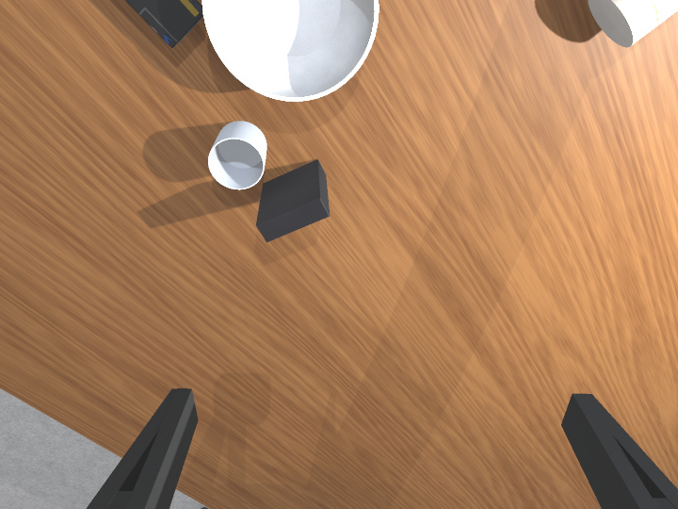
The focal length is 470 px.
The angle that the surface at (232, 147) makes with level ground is 0 deg.
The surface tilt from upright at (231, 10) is 43 deg.
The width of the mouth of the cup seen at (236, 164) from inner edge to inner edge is 4.4 cm.
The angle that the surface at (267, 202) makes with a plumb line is 0 deg.
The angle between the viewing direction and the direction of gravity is 34 deg.
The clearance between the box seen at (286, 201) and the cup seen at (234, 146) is 1.8 cm.
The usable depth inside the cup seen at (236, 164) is 4.2 cm.
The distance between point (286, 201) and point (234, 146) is 7.9 cm.
